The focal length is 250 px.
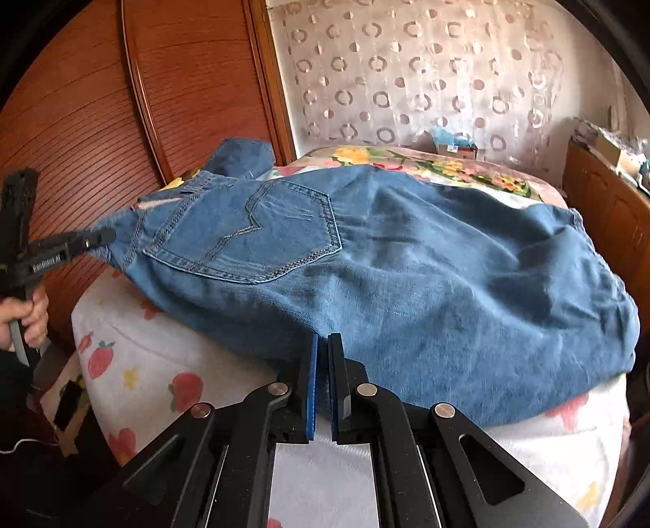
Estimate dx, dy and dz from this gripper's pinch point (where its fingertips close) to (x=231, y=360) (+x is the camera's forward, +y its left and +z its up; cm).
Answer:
(3.4, 6.5, -2.1)

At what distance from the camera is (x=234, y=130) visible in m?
0.94

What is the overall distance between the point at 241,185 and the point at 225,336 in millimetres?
157

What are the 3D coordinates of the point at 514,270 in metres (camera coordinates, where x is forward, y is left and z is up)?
(0.178, -0.170, 0.008)

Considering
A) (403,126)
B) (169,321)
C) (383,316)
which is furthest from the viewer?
(403,126)

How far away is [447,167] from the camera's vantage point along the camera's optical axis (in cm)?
98.3

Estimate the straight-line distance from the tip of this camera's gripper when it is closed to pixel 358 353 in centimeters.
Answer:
2.7

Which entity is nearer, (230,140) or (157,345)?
(157,345)

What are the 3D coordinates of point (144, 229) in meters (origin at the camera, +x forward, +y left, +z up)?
(0.199, 0.174, 0.048)

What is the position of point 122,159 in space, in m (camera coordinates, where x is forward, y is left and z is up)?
(0.568, 0.661, 0.396)

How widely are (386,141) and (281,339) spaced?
78.24 inches

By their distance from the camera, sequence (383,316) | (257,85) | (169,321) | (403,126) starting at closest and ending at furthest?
(383,316) < (169,321) < (257,85) < (403,126)

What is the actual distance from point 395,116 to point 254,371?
1969 millimetres

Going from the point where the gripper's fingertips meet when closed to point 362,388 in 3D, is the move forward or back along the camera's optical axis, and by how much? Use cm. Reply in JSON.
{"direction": "back", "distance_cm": 5.2}

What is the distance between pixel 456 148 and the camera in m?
1.34

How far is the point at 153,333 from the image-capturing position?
186mm

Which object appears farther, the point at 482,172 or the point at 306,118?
the point at 306,118

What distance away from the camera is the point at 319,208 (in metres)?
0.23

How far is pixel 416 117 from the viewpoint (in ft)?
4.87

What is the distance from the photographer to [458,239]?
0.21m

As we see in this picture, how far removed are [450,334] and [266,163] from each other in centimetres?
42.6

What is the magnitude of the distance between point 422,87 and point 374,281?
1882mm

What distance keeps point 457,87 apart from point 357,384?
196.4 cm

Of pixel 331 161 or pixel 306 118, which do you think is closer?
pixel 331 161

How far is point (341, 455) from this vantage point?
0.357 feet

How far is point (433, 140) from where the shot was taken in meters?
1.49

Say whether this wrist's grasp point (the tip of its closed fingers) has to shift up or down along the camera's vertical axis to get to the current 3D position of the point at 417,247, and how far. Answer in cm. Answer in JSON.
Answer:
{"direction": "up", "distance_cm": 6.2}
